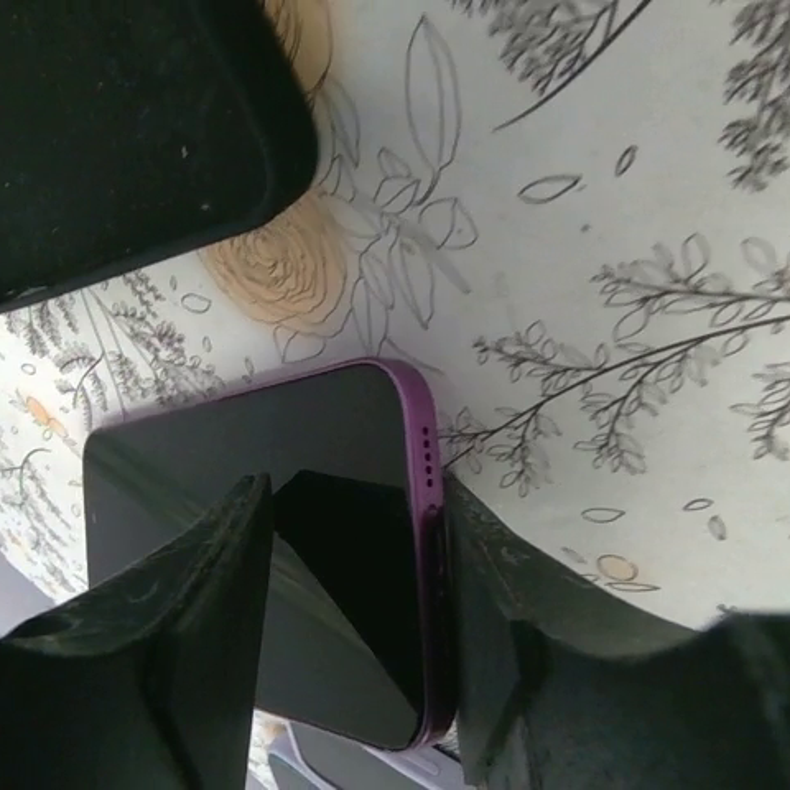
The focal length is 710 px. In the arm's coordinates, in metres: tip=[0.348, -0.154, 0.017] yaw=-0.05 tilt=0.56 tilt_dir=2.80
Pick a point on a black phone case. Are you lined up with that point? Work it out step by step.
Black phone case: pixel (78, 140)
Going straight down, the gripper lands at: (360, 491)
Error right in the picture: about -0.069 m
Error up in the picture: about 0.059 m
Picture right, in the arm's axes = (cos(yaw), sin(yaw)) = (cos(-0.05), sin(-0.05)) = (0.999, -0.050)
Picture up, in the arm's axes = (-sin(yaw), cos(yaw)) = (0.050, 0.999)
Move = error right * picture right + error up * picture up = -0.069 * (0.999, -0.050) + 0.059 * (0.050, 0.999) = (-0.066, 0.062) m
Target = tip + move = (0.348, -0.154) + (-0.066, 0.062) = (0.282, -0.092) m
Length of the move = sqrt((-0.066)^2 + 0.062^2) = 0.091 m
Lined up (within 0.02 m)? 0.091 >= 0.02, so no
